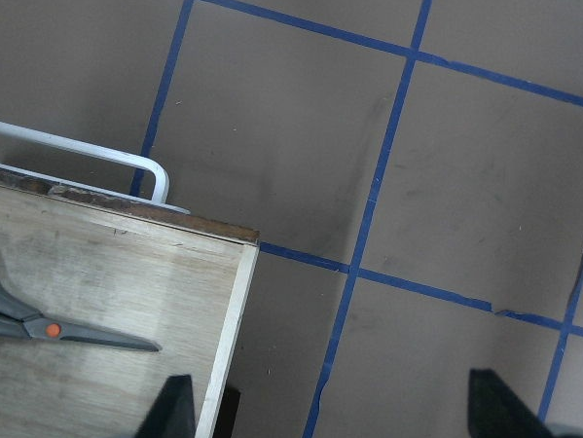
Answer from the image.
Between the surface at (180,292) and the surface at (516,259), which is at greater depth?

the surface at (516,259)

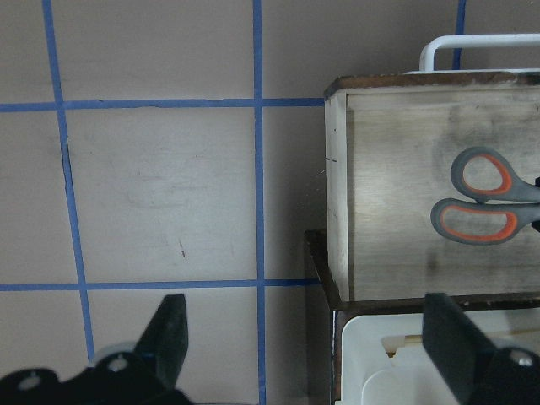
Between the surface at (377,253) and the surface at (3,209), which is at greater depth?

the surface at (3,209)

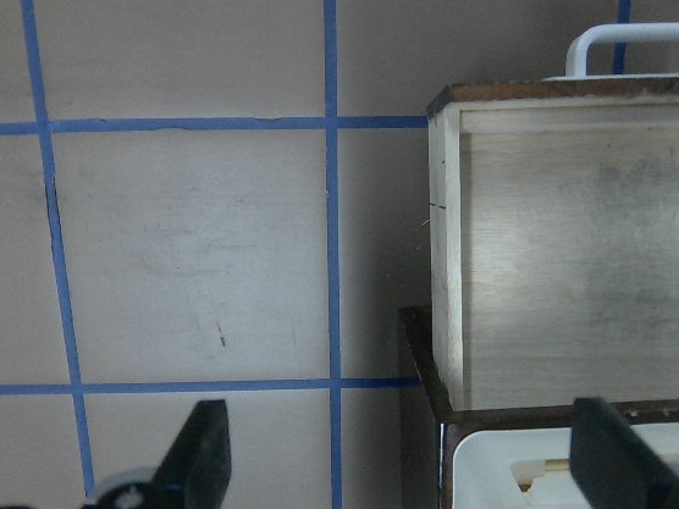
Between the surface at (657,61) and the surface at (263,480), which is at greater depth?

the surface at (263,480)

